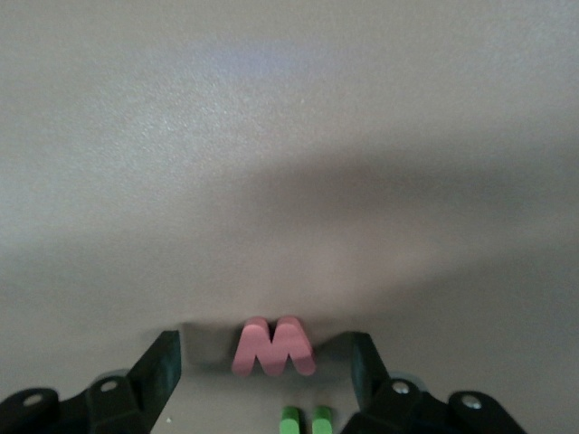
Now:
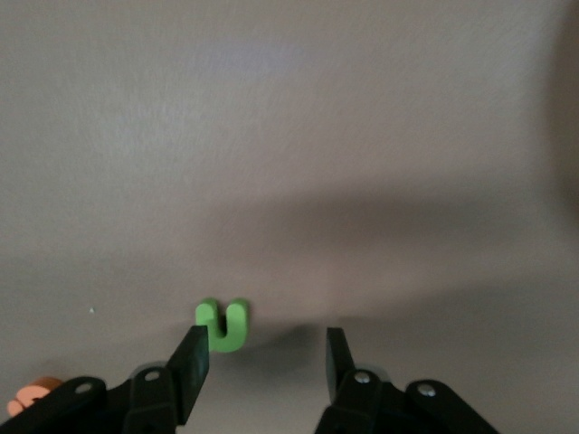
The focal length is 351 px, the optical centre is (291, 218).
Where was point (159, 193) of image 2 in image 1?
[232, 301]
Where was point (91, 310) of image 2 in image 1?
[166, 419]
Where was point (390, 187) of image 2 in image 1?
[488, 288]
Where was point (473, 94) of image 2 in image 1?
out of view
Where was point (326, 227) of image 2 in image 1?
[416, 331]
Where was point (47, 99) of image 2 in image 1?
[107, 209]
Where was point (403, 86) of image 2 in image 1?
[504, 179]
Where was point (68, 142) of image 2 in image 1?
[132, 252]
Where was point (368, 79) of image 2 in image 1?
[463, 173]
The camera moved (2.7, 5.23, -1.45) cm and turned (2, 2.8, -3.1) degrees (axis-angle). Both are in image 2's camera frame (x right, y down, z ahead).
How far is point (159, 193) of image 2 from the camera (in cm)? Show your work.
Same point in image 1: (232, 301)
Lens distortion: small
Corrected for the turn = (232, 301) rotated by (-2, -2.8, 3.1) degrees = (209, 311)
Shift in y = 311 − 193 = 118 px
Pixels from centre = 311 − 218 = 93 px
Depth = (focal length × move down − pixels from centre × move ahead) ÷ shift = (351 × 5.23 − 93 × (-1.45)) ÷ 118 = (1835.73 − (-134.85)) ÷ 118 = 1970.58 ÷ 118 = 16.7 cm
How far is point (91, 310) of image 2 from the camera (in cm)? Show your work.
Same point in image 1: (166, 419)
Lens distortion: small
Corrected for the turn = (166, 419) rotated by (-2, -2.8, 3.1) degrees = (132, 432)
Shift in y = 432 − 310 = 122 px
Pixels from centre = 432 − 218 = 214 px
Depth = (focal length × move down − pixels from centre × move ahead) ÷ shift = (351 × 5.23 − 214 × (-1.45)) ÷ 122 = (1835.73 − (-310.3)) ÷ 122 = 2146.03 ÷ 122 = 17.6 cm
